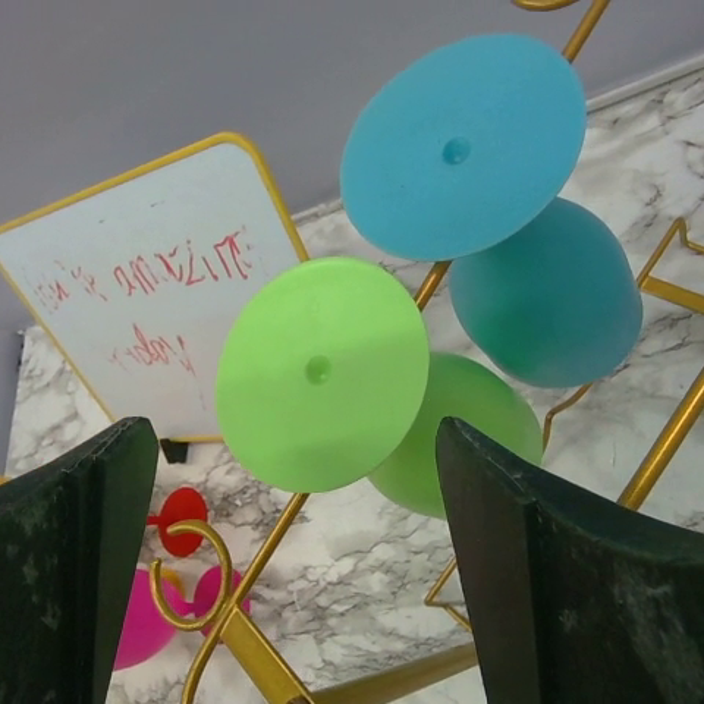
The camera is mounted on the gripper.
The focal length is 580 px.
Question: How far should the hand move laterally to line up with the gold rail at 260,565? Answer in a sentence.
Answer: The sideways correction needed to align the end effector with the gold rail at 260,565 is 1.2 cm left.

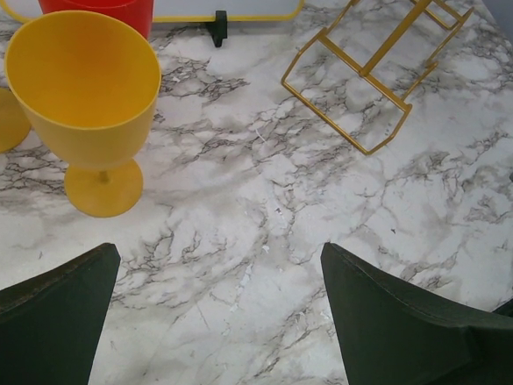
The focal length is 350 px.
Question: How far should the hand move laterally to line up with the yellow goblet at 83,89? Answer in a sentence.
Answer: The sideways correction needed to align the end effector with the yellow goblet at 83,89 is 10.4 cm left.

